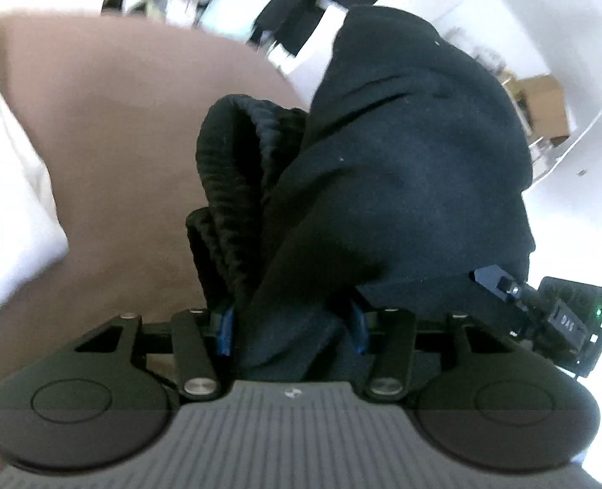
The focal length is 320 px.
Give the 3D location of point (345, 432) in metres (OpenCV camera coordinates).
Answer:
(0.009, 0.037, 0.053)

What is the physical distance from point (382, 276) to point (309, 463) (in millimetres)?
87

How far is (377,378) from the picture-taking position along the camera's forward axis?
0.066 m

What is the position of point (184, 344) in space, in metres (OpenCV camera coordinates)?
(-0.032, 0.028, 0.079)

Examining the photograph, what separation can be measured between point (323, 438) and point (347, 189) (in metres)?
0.093

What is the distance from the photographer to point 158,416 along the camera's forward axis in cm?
5.1

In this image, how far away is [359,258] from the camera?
0.399ft

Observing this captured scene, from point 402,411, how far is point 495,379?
2.5 centimetres

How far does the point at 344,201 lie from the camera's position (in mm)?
122

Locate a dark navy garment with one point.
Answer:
(393, 171)

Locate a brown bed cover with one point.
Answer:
[118, 150]

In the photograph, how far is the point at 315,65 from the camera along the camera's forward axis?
8.797 ft

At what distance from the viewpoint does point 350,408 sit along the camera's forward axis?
5.8 cm

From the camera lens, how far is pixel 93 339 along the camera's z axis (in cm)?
7.2

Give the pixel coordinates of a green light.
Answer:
(599,311)

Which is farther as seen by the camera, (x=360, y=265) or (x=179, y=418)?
(x=360, y=265)

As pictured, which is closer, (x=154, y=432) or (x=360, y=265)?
(x=154, y=432)

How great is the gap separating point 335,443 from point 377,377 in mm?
20

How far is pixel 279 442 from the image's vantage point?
0.051m
